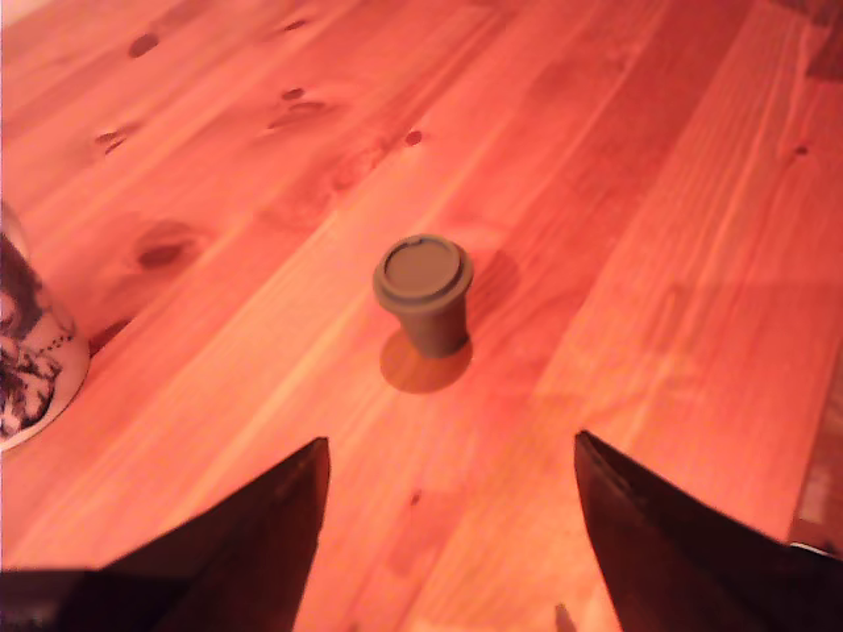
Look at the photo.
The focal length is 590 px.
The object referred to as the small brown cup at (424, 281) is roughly 4.6 centimeters long.
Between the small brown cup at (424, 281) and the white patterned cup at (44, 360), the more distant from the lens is the white patterned cup.
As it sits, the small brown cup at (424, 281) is 4.2 centimeters tall.
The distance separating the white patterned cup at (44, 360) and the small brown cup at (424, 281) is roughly 15.8 centimeters.
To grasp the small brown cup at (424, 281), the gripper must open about 3.1 centimeters.
